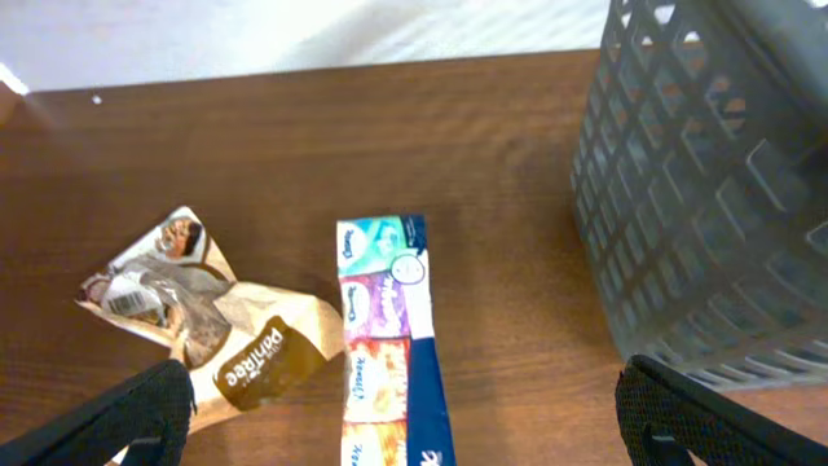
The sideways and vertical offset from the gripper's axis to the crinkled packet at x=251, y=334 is 124 millimetres left and 137 millimetres down.
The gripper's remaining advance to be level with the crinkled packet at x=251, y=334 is 182 millimetres.
